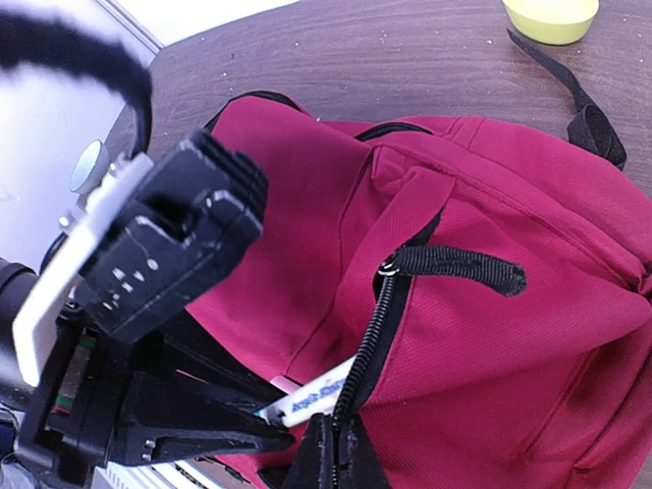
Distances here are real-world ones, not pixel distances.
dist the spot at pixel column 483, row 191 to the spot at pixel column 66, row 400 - 6.9 in
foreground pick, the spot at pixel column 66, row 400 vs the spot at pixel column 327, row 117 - the spot at pixel column 66, row 400
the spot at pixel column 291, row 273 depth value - 8.0 in
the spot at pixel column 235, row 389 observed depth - 5.1 in
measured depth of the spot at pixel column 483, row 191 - 5.6 in
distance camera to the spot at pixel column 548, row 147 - 6.8 in
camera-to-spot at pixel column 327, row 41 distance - 17.1 in
